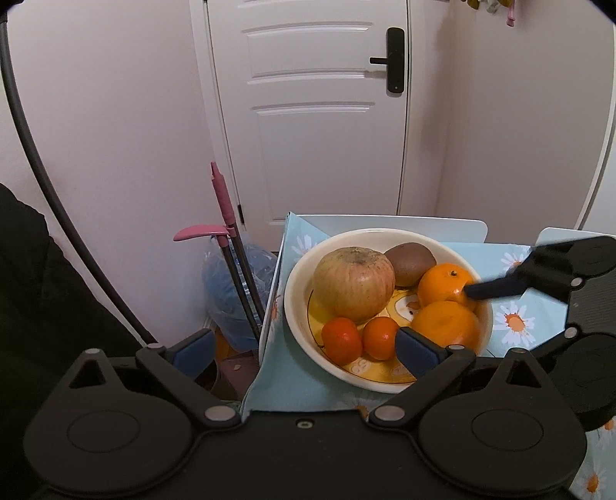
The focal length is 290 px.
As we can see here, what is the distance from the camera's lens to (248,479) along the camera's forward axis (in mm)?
42

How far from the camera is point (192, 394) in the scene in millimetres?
67

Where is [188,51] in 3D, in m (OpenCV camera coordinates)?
(-0.447, -0.819, 0.803)

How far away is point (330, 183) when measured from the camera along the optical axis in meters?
1.26

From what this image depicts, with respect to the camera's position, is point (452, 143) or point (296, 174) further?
point (296, 174)

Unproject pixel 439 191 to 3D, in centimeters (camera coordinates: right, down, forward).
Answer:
(63.4, -35.0, 122.0)

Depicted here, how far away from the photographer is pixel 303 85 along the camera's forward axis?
971 millimetres

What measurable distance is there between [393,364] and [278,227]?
127.3 centimetres

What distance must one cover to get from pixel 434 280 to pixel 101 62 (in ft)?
2.65

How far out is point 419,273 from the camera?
0.927 ft

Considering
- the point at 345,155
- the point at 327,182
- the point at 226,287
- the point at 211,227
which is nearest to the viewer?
the point at 211,227

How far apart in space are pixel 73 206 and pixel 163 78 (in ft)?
1.80

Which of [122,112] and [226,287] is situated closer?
[122,112]

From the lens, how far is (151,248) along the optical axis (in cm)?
77.4

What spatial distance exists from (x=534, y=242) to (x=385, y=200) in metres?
0.82

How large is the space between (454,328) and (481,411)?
137mm

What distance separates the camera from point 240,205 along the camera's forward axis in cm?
137.6

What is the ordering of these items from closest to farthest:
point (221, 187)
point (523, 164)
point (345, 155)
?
1. point (221, 187)
2. point (523, 164)
3. point (345, 155)

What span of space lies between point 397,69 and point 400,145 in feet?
1.10

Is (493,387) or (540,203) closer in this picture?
(493,387)

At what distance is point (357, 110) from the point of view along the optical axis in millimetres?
1021

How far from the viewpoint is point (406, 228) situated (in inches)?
13.79

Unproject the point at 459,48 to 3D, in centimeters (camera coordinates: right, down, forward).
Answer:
(58.7, -82.8, 73.3)
